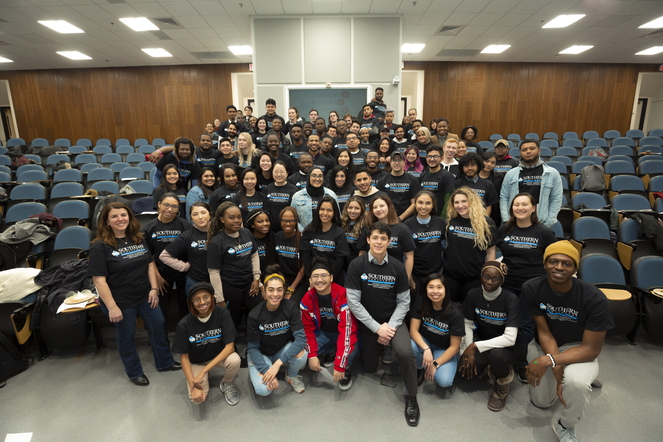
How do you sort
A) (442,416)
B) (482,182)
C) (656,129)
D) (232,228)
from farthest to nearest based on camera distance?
1. (656,129)
2. (482,182)
3. (232,228)
4. (442,416)

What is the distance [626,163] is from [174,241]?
8144 mm

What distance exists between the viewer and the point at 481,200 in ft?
9.95

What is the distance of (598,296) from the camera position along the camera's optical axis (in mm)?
2006

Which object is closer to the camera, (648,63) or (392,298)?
(392,298)

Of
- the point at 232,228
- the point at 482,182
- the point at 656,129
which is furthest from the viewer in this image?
the point at 656,129

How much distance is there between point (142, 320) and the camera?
2.97 metres

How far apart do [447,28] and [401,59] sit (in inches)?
62.2

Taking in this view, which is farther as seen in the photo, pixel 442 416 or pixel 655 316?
pixel 655 316

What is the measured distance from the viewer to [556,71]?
11.1m

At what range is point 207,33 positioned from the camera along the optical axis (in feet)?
26.1

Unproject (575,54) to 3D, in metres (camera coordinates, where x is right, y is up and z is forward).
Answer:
(7.96, 5.45, 10.00)

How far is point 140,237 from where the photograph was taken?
249 centimetres

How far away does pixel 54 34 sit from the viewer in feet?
25.8

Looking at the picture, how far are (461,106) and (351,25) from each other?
6.06m

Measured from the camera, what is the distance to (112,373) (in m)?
2.68

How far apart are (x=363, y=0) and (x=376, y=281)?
6.26 metres

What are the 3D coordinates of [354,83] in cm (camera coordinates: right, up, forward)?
(56, 326, 727)

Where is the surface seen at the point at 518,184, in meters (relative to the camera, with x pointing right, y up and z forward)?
(2.09, 0.41, 3.43)

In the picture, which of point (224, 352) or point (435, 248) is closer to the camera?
point (224, 352)

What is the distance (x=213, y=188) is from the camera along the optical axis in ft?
12.2

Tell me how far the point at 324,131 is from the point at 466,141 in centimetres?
256

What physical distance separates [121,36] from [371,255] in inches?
377
